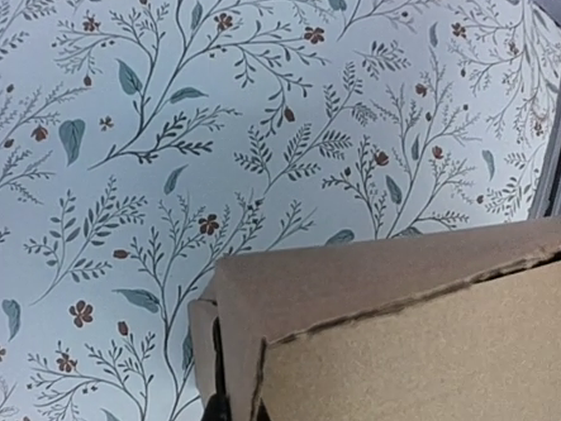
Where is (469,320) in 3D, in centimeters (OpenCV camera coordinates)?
(5.6, 3.2, 11.7)

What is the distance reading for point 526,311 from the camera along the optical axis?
0.410ft

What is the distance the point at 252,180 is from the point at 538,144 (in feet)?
0.984

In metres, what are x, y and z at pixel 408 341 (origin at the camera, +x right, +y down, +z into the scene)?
(0.035, 0.035, 0.110)

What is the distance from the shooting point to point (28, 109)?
0.881 feet

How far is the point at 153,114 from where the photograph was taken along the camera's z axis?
292mm

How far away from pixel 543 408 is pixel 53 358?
0.893ft

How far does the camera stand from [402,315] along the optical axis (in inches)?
4.33

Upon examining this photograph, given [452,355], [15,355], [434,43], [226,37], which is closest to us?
[452,355]

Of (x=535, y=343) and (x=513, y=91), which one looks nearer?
(x=535, y=343)

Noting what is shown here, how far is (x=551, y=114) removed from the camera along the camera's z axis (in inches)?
15.78

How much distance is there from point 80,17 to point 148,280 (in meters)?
0.212

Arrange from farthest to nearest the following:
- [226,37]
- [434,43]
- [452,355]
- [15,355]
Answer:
[434,43] → [226,37] → [15,355] → [452,355]

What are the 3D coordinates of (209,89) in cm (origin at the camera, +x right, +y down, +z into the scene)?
(-5.1, -9.0, 30.6)

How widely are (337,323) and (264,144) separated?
0.721 feet

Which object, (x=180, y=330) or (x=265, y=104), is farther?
(x=265, y=104)

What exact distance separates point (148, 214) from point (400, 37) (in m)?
0.268

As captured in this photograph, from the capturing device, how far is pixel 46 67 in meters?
0.277

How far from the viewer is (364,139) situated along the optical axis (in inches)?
13.03

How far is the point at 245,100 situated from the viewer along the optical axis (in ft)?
1.021

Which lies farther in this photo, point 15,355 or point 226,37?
point 226,37

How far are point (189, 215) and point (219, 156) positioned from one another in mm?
47

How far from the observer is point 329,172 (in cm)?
31.8
